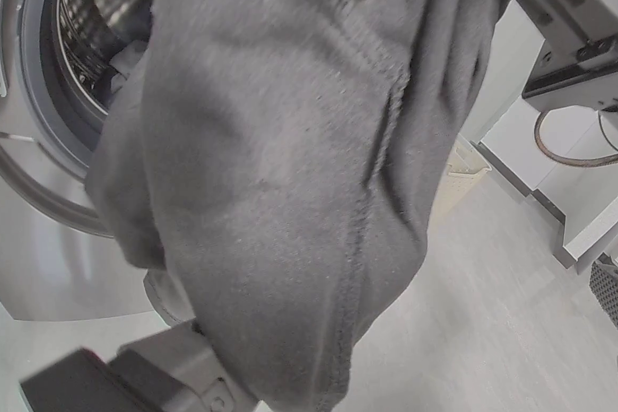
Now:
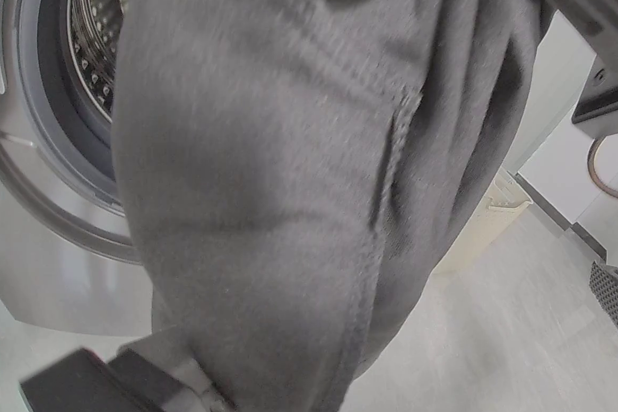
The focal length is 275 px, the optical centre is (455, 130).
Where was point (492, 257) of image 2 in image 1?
[455, 221]
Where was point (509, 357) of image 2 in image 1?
[473, 313]
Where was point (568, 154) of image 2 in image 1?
[530, 123]
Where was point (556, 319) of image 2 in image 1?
[517, 278]
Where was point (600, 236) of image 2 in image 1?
[560, 203]
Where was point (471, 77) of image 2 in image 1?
moved
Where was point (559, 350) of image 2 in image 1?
[520, 307]
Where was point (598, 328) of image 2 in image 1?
[557, 287]
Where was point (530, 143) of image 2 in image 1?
[493, 113]
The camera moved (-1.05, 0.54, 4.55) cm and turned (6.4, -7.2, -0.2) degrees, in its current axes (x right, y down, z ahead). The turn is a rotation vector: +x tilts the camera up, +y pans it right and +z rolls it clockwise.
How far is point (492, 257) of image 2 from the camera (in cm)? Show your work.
Match in image 1: (455, 221)
Lens distortion: too large to triangulate
Depth by eye ≈ 115.1 cm
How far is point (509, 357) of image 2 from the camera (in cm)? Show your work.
Match in image 1: (473, 313)
Lens distortion: too large to triangulate
Depth by eye ≈ 68.0 cm
